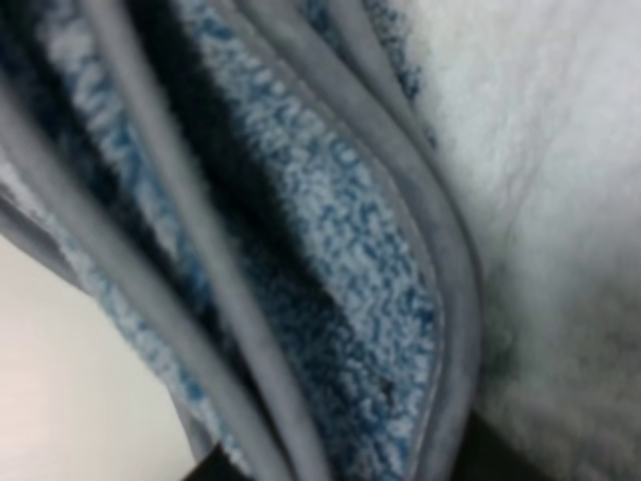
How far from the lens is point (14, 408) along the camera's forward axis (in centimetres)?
14.9

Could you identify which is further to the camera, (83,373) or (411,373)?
(83,373)

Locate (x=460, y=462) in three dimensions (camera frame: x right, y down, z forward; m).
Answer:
(0.018, 0.029, 0.082)

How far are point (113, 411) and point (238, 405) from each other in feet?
0.244

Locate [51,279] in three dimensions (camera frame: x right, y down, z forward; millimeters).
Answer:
(-69, 9, 153)

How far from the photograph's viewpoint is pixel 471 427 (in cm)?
9.0

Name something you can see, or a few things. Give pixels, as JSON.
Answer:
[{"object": "towel", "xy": [455, 302]}]

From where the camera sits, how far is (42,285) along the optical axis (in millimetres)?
153

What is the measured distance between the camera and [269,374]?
0.093m

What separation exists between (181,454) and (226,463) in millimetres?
77

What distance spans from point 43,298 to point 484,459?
11.6cm

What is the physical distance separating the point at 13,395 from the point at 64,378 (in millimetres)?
12

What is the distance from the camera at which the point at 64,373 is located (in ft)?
0.495

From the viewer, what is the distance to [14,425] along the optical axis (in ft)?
0.487

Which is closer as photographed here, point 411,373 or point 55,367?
point 411,373

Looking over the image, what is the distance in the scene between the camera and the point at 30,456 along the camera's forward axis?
14.8 centimetres

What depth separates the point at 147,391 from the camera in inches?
6.04
